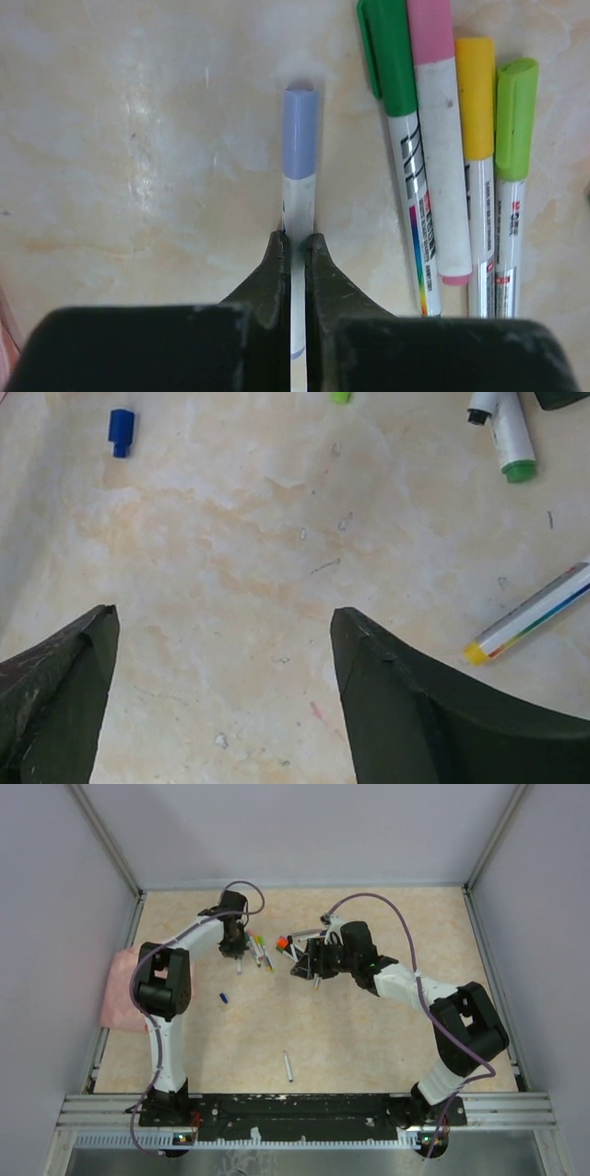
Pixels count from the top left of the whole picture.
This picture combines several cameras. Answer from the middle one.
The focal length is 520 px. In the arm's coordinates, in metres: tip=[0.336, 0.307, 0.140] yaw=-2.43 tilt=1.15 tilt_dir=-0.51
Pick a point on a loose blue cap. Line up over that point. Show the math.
Loose blue cap: at (122, 433)
Going straight down, the gripper lands at: (384, 621)
Gap right in the picture ≈ -0.179 m
Gap up in the picture ≈ 0.131 m
Picture right, in the arm's axes = (cos(yaw), sin(yaw)) = (cos(-2.43), sin(-2.43)) = (-0.757, -0.653)
Picture up, in the arm's axes = (-sin(yaw), cos(yaw)) = (0.653, -0.757)
Move = gap right × picture right + gap up × picture up = -0.179 × (-0.757, -0.653) + 0.131 × (0.653, -0.757) = (0.221, 0.018) m
Target = tip + move = (0.336, 0.307) + (0.221, 0.018) = (0.557, 0.325) m
Distance to move = √(0.221² + 0.018²) = 0.222 m
Lined up to begin with (within 0.02 m)? 0.222 ≥ 0.02, so no
